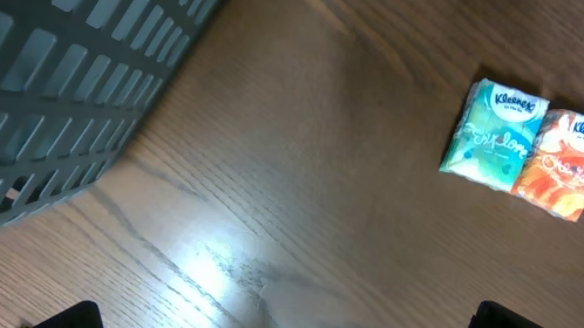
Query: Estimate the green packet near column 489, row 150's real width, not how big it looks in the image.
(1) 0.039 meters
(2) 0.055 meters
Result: (2)
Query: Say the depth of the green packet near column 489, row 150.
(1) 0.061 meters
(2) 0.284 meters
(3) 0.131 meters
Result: (2)
